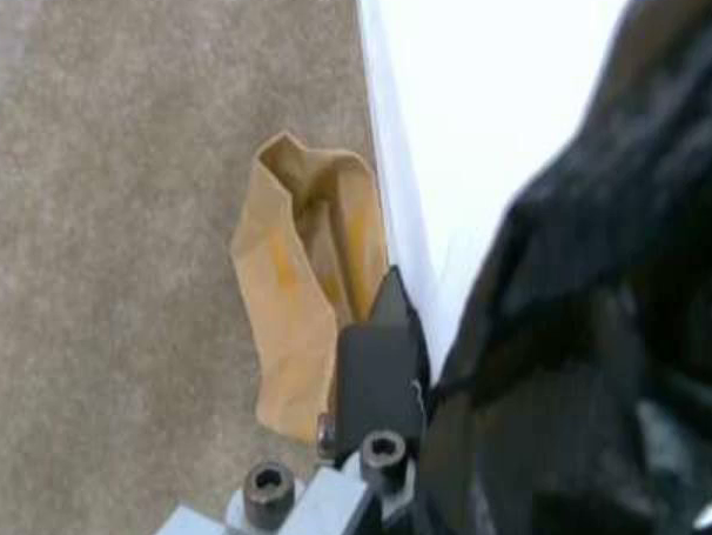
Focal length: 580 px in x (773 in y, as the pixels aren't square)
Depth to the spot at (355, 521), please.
Roughly 8.1 cm.

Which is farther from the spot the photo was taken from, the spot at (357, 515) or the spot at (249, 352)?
The spot at (249, 352) is the farther one.

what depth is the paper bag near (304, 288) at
Somewhere near 41.6 cm.

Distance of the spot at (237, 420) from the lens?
Somewhere near 43.1 cm.

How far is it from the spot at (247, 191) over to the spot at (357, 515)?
Estimated: 41.2 cm.

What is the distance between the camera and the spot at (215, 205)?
About 47.0 cm.

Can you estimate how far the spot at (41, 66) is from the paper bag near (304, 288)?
Just about 24.4 cm.

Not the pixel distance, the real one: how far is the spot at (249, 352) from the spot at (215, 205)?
Around 9.5 cm, point to point.

